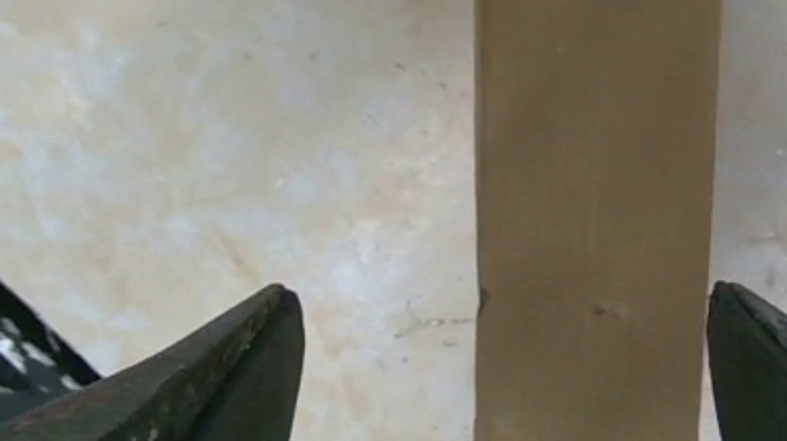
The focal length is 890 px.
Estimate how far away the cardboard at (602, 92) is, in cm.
18.4
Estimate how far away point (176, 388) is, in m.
0.096
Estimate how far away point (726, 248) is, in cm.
28.3
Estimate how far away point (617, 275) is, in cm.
18.7
